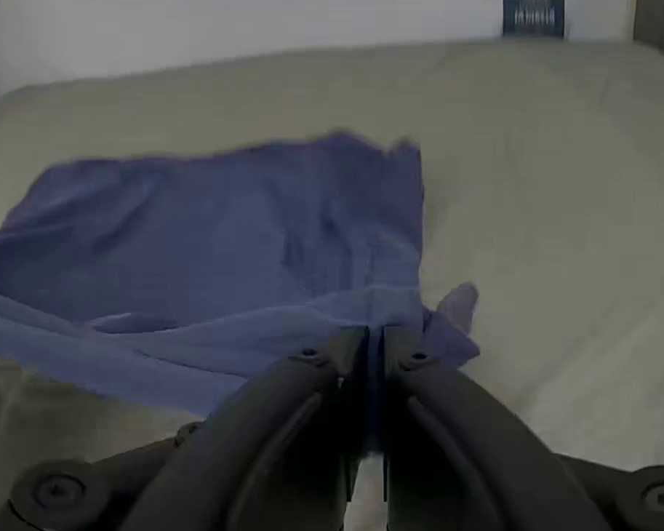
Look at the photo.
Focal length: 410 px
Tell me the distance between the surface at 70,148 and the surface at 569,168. 80.1 centimeters
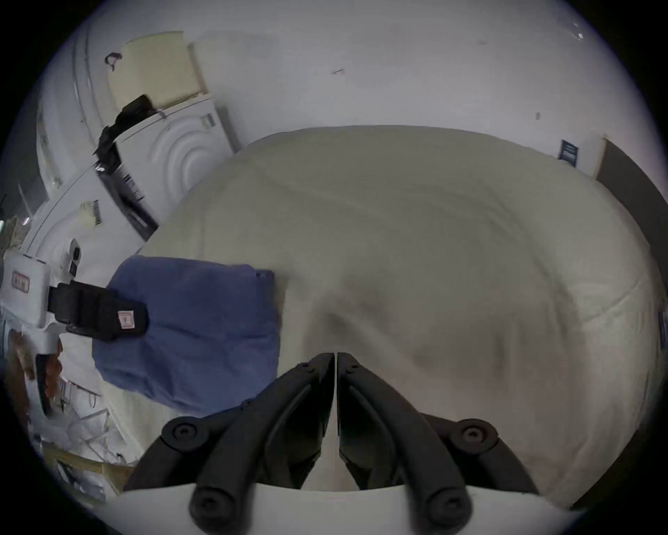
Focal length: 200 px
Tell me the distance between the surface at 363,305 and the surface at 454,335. 8.5 centimeters
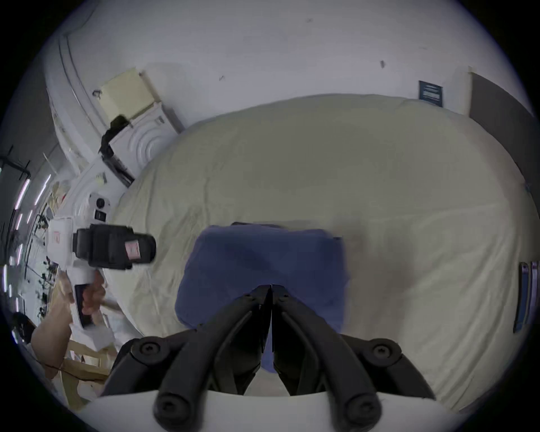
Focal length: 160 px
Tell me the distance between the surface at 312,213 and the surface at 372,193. 10.8 centimeters
